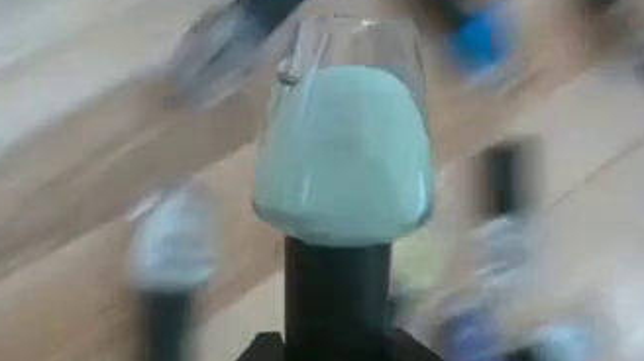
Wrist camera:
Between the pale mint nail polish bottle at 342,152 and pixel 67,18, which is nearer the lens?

pale mint nail polish bottle at 342,152

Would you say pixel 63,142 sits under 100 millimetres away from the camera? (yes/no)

No

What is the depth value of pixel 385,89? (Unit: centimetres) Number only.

8.8

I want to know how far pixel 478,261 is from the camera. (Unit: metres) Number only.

0.282

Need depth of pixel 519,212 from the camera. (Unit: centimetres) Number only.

29.9

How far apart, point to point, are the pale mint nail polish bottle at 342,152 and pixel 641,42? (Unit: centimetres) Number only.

33.1

